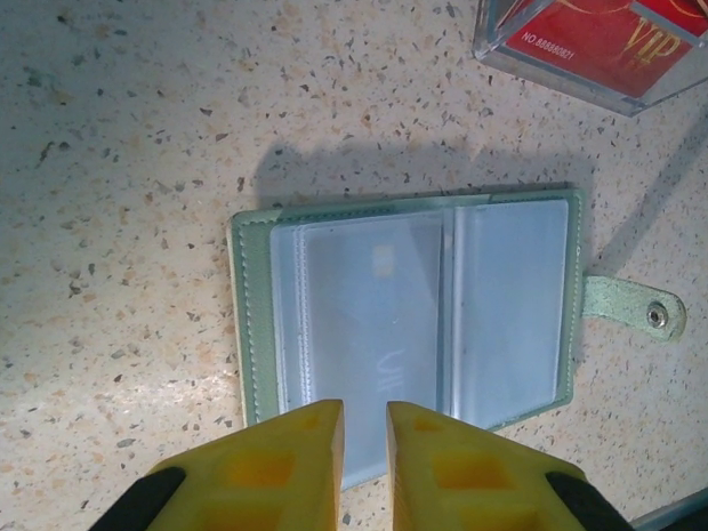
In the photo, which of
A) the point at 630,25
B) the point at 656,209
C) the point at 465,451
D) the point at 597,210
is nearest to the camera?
the point at 465,451

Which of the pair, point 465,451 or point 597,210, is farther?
point 597,210

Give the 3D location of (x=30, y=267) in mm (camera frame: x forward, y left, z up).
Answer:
(111, 81, -1)

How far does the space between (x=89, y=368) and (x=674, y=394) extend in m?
0.323

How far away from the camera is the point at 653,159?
226 millimetres

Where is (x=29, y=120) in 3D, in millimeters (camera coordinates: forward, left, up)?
(106, 78, 35)

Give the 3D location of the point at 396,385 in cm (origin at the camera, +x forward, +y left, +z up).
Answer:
(16.0, -1.5, -4.3)

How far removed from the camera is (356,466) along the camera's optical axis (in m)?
0.159

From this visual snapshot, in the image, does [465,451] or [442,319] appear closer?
[465,451]

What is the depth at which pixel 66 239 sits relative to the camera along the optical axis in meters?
0.114

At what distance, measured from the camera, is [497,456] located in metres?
0.069

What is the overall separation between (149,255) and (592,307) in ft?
0.645

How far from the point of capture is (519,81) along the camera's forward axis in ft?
0.575

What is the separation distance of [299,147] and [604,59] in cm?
12.8

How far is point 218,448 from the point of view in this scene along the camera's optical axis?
0.071 metres

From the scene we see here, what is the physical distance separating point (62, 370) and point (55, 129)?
2.45 inches

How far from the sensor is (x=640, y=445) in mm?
269

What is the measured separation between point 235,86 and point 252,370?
8.4 centimetres

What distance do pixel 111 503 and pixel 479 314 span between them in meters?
0.138

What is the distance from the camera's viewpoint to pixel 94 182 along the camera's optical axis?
114 millimetres

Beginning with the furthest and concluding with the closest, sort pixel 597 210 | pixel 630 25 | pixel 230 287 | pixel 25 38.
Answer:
1. pixel 597 210
2. pixel 630 25
3. pixel 230 287
4. pixel 25 38

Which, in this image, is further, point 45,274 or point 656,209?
point 656,209

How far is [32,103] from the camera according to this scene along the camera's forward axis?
0.106m
